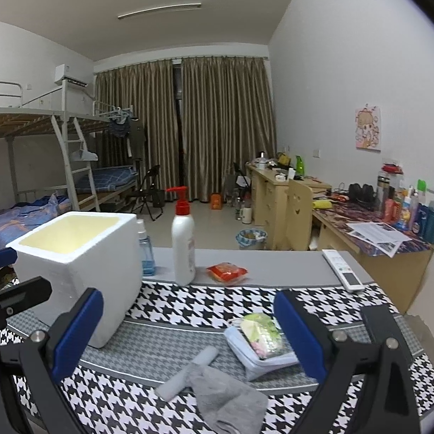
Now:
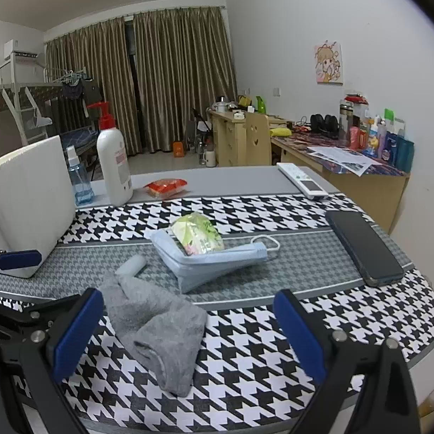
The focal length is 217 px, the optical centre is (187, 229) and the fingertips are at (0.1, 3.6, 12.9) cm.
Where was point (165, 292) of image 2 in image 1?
[237, 381]
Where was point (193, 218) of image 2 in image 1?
[260, 318]
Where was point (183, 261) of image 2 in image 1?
[258, 363]
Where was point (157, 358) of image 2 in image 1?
[235, 431]
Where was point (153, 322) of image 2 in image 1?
[229, 405]
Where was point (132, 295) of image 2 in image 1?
[215, 385]
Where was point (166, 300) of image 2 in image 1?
[239, 388]
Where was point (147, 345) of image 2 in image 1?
[228, 422]
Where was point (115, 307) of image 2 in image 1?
[204, 395]
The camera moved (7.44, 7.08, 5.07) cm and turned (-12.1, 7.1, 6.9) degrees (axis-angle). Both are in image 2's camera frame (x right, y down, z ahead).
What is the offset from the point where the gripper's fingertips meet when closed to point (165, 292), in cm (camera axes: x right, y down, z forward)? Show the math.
Match in image 1: (237, 381)
Lens distortion: too large to triangulate
Depth by eye ≈ 20.7 cm
Right of the camera ≈ -2.2 cm
Down from the camera ≈ 6.2 cm
Offset = (right, down, depth) − fingertips = (-2.2, 6.2, 20.7) − (0.1, 3.6, 12.9) = (-2.3, 2.6, 7.8) cm
Is that point where the fingertips would close? no
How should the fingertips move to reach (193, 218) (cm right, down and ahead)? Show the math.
Match in image 1: (260, 318)
Lens distortion: too large to triangulate
Depth by eye ≈ 27.2 cm
Right of the camera = (x − centre x) × depth / focal length = (193 − 187) × 27.2 / 217 = 0.8 cm
Down from the camera = (y − centre y) × depth / focal length = (218 − 229) × 27.2 / 217 = -1.4 cm
Offset = (right, down, depth) − fingertips = (0.8, -1.4, 27.2) − (0.1, 3.6, 12.9) = (0.7, -5.0, 14.3) cm
Is that point where the fingertips would close? no
